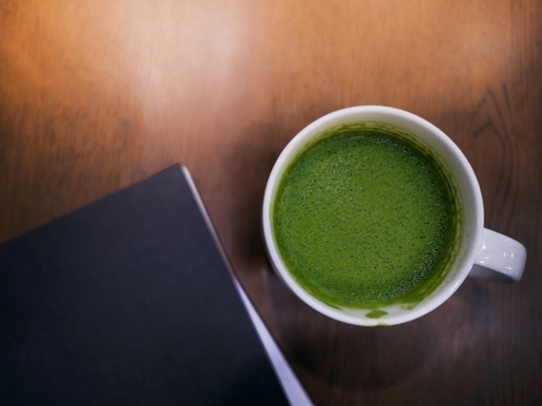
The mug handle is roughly 1.9 cm across.
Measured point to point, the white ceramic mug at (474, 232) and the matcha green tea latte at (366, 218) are 4.6 cm apart.
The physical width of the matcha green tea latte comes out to 8.0 cm.
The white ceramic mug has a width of 8.7 cm.
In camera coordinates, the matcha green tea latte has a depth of 33.0 cm.
